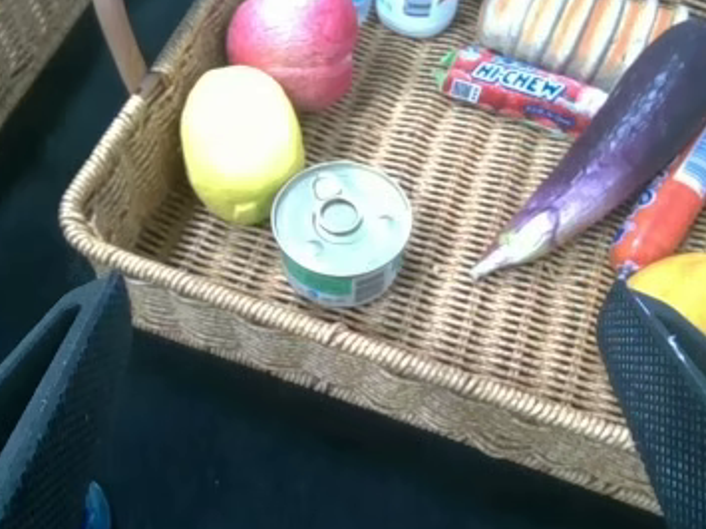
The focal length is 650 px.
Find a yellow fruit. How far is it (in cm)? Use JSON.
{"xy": [237, 126], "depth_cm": 31.2}
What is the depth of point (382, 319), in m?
0.327
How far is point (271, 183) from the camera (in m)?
0.317
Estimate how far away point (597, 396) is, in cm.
31.3
